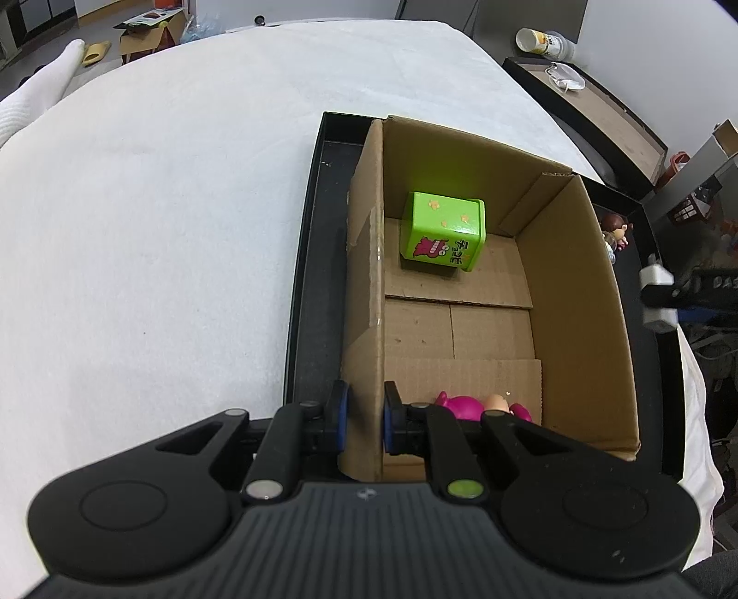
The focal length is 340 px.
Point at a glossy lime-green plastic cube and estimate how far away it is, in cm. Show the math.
Location: (444, 231)
Opposite edges: (439, 264), (448, 197)
Size in pixels = sqrt((448 - 439)^2 + (264 - 197)^2) = 68 px
Actual size: about 4.6 cm
Distance from the camera = focal length * actual size / size in pixels = 340 * 4.6 / 68 = 23.0 cm
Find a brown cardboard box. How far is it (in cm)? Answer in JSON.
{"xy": [531, 325], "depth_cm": 25.5}
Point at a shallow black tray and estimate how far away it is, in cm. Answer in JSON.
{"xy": [316, 319], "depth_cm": 23.3}
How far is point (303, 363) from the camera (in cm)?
22.0
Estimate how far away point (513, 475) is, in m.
0.06
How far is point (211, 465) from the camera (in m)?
0.06
